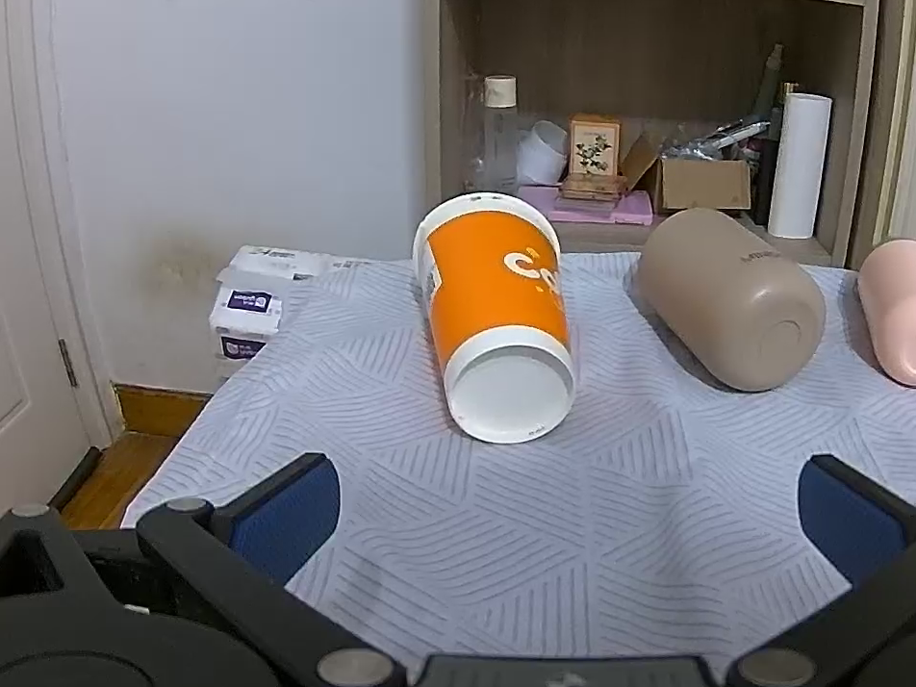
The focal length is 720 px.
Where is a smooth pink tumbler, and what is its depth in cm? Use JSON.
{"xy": [911, 325], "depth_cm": 36.4}
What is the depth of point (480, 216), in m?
0.390
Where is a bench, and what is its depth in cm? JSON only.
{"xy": [649, 547], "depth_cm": 26.8}
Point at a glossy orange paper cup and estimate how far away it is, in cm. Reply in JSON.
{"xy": [500, 316], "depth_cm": 31.9}
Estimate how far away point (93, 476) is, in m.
1.252
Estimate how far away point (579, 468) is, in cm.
31.3
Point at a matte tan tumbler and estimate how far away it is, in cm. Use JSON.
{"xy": [731, 301], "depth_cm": 35.0}
